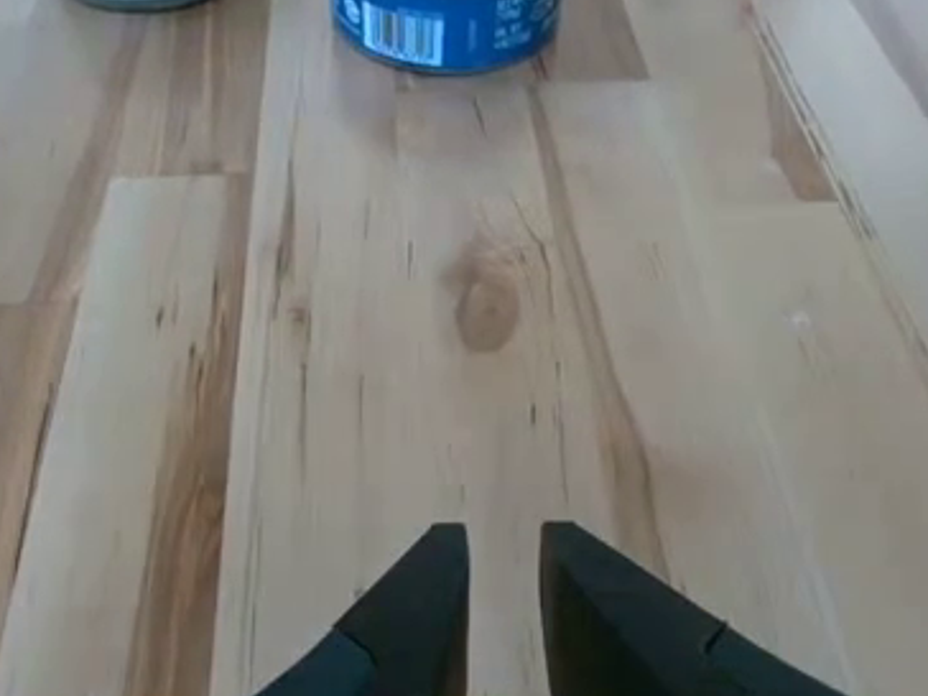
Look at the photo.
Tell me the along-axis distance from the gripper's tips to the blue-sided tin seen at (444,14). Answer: 7.7 in
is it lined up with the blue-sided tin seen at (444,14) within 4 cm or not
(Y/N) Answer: N
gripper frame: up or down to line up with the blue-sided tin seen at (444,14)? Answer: up
